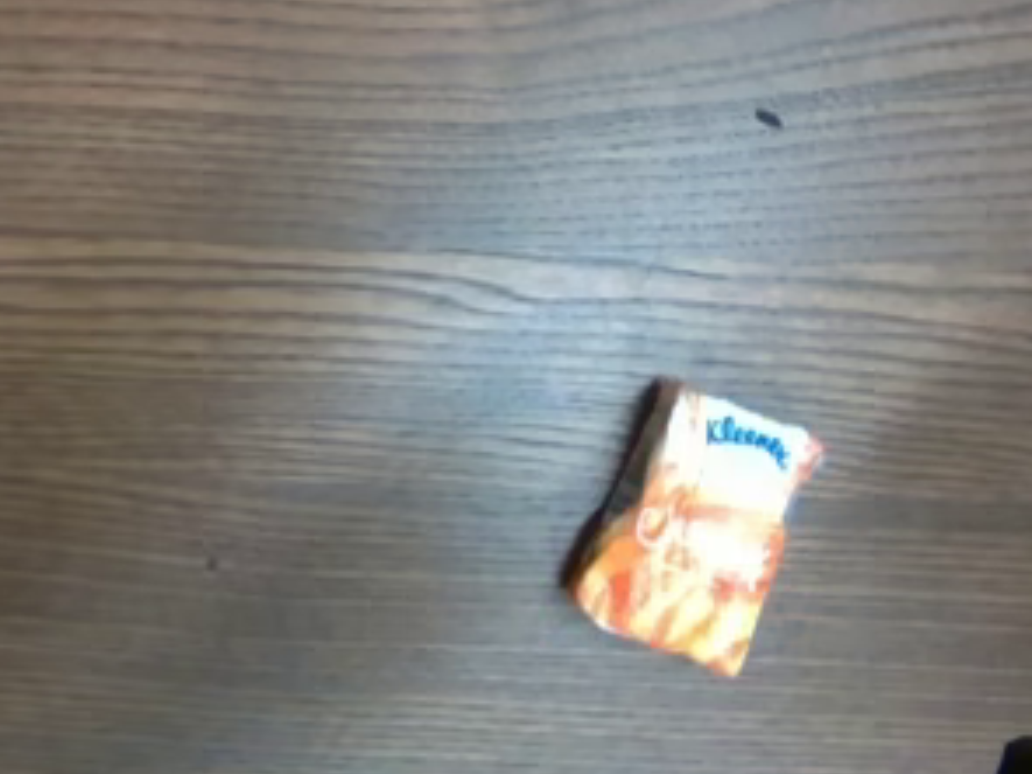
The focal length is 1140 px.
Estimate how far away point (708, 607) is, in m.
0.326
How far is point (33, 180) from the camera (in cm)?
34.5
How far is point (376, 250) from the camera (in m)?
0.350
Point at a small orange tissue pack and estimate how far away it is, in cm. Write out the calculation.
Pixel: (680, 555)
Opposite edges: (648, 642), (737, 406)
Size in pixels = √((737 - 648)² + (642 - 406)²) = 252 px
Actual size ≈ 7.3 cm
Distance = focal length · actual size / size in pixels = 1140 · 7.3 / 252 = 33.0 cm
